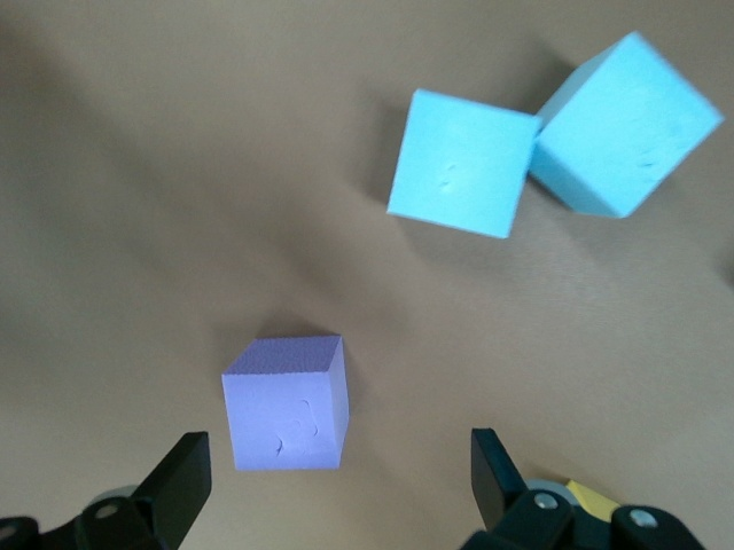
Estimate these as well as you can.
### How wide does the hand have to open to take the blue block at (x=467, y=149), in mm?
I'd estimate 61 mm.

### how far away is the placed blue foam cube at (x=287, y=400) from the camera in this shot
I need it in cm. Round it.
I'd estimate 24 cm.

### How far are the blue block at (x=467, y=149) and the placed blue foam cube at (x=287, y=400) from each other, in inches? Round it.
Estimated: 6 in.

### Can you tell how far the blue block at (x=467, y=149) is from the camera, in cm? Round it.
Depth: 21 cm.

